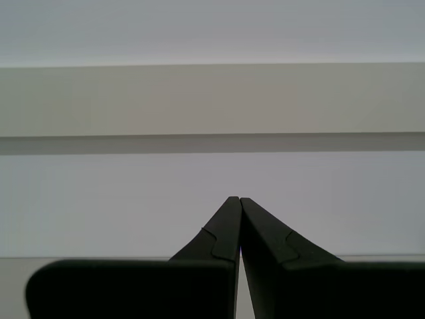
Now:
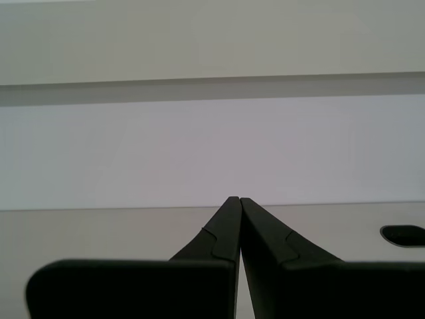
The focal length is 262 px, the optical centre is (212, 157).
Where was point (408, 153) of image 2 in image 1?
[415, 203]
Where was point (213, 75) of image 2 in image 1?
[213, 133]
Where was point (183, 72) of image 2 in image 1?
[182, 130]
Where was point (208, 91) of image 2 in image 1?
[208, 143]
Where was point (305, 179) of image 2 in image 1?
[309, 229]
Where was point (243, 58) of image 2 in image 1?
[245, 116]
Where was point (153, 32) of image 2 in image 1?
[150, 91]
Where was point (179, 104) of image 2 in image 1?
[178, 156]
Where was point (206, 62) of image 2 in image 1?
[206, 120]
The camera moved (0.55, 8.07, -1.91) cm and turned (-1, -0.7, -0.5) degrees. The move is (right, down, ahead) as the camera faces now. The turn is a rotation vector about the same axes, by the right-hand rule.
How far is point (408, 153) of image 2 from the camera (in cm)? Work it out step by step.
Same point in image 1: (415, 203)
Lens distortion: small
Corrected for the turn = (415, 203) rotated by (1, 0.7, 0.5) degrees = (419, 201)
Parallax in y = 201 − 153 = 48 px
Pixels from centre = 201 − 157 = 44 px
Depth = (focal length × move down − pixels from centre × move ahead) / parallax = (262 × 8.07 − 44 × (-1.91)) / 48 = (2114.34 − (-84.04)) / 48 = 2198.38 / 48 = 45.8 cm
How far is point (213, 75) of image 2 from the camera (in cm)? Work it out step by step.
Same point in image 1: (213, 133)
Lens distortion: small
Corrected for the turn = (213, 133) rotated by (1, 0.7, 0.5) degrees = (216, 128)
Parallax in y = 128 − 75 = 53 px
Pixels from centre = 128 − 157 = -29 px
Depth = (focal length × move down − pixels from centre × move ahead) / parallax = (262 × 8.07 − (-29) × (-1.91)) / 53 = (2114.34 − 55.39) / 53 = 2058.95 / 53 = 38.8 cm
